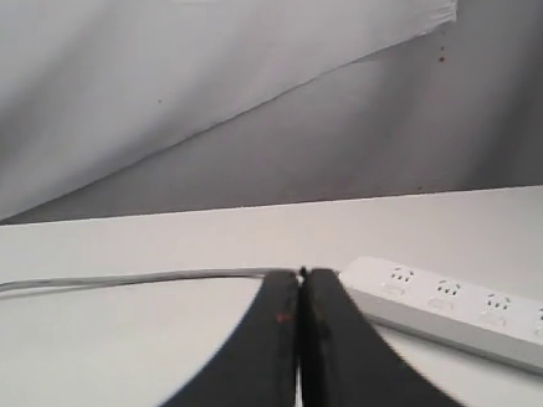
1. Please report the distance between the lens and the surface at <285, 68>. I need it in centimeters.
~100.7 centimeters
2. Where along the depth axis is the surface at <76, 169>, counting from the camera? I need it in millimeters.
~929 millimeters
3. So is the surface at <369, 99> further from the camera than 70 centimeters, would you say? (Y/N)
Y
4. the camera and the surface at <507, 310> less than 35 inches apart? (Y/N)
Y
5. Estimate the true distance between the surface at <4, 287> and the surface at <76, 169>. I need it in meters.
~0.397 meters
